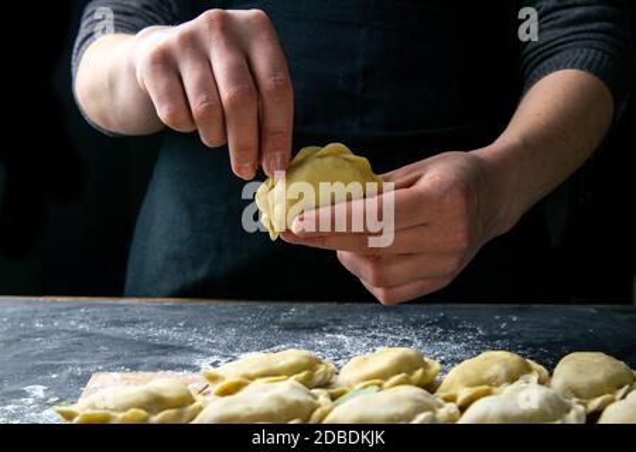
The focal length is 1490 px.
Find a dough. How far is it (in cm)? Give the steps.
Position in the image: (136, 406)
Edge pixels: (55, 410), (198, 403)
Span in pixels = sqrt((198 - 55)**2 + (410 - 403)**2) = 143 px
Physical span ~ 8.5 cm
Distance from the camera = focal length * physical span / span in pixels = 1490 * 8.5 / 143 = 88.6 cm
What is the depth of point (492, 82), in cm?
124.5
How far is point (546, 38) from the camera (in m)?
1.17
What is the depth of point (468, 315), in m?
1.14
